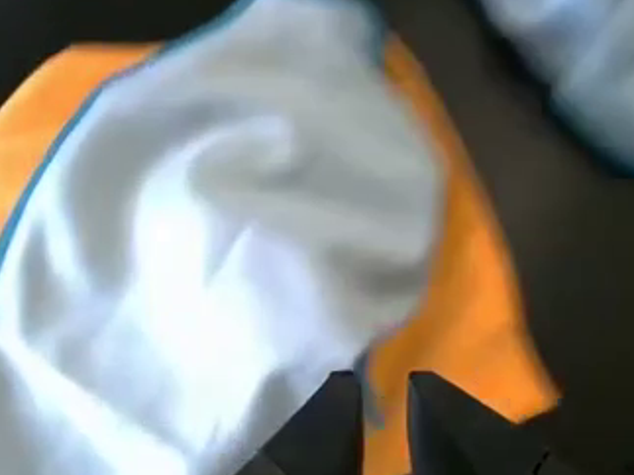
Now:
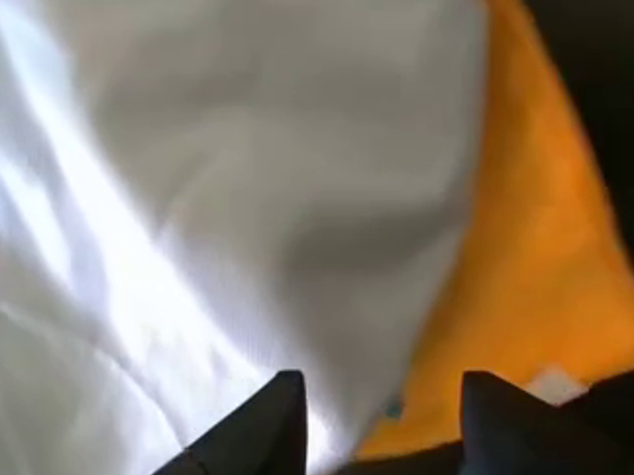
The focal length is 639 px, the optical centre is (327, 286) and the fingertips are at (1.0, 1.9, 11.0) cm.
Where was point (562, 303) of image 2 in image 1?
[488, 362]
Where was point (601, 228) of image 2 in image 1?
[514, 313]
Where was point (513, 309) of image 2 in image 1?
[456, 364]
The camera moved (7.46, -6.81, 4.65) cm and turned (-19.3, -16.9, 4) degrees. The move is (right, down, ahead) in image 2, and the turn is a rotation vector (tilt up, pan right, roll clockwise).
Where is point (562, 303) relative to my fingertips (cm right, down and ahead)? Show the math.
Match in image 1: (488, 362)
Lens distortion: small
Without the rotation = (488, 362) rotated by (19.3, 16.9, -4) degrees = (717, 117)
Disparity in y = 117 - 303 = -186 px
Pixels from centre = 117 - 286 = -169 px
Depth = (focal length × move down - pixels from centre × move ahead) / disparity = (639 × (-6.81) - (-169) × 4.65) / (-186) = (-4351.59 - (-785.85)) / (-186) = -3565.74 / (-186) = 19.2 cm
Right of the camera = (x - centre x) × depth / focal length = (562 - 327) × 19.2 / 639 = 7.1 cm
Down from the camera = (y - centre y) × depth / focal length = (303 - 286) × 19.2 / 639 = 0.5 cm
From the fingertips = (right, down, depth) - fingertips = (7.1, 0.5, 19.2) - (1.0, 1.9, 11.0) = (6.1, -1.4, 8.2) cm
Between the fingers? no
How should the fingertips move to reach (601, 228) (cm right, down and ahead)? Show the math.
Match in image 1: (514, 313)
Lens distortion: small
Without the rotation = (514, 313) rotated by (19.3, 16.9, -4) degrees = (757, 54)
Disparity in y = 54 - 228 = -174 px
Pixels from centre = 54 - 286 = -232 px
Depth = (focal length × move down - pixels from centre × move ahead) / disparity = (639 × (-6.81) - (-232) × 4.65) / (-174) = (-4351.59 - (-1078.8)) / (-174) = -3272.79 / (-174) = 18.8 cm
Right of the camera = (x - centre x) × depth / focal length = (601 - 327) × 18.8 / 639 = 8.1 cm
Down from the camera = (y - centre y) × depth / focal length = (228 - 286) × 18.8 / 639 = -1.7 cm
From the fingertips = (right, down, depth) - fingertips = (8.1, -1.7, 18.8) - (1.0, 1.9, 11.0) = (7.1, -3.6, 7.8) cm
Between the fingers? no
